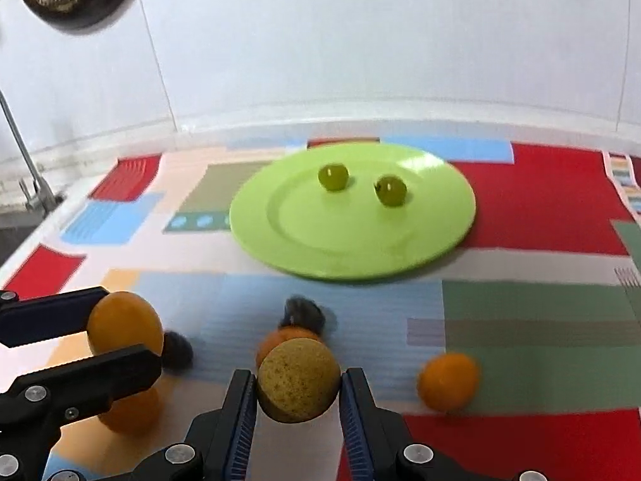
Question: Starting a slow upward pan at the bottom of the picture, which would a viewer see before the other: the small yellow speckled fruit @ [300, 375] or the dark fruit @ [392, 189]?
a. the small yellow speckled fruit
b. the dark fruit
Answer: a.

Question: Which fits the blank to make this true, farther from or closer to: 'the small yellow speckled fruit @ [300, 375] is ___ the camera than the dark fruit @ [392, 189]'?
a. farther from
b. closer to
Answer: b.

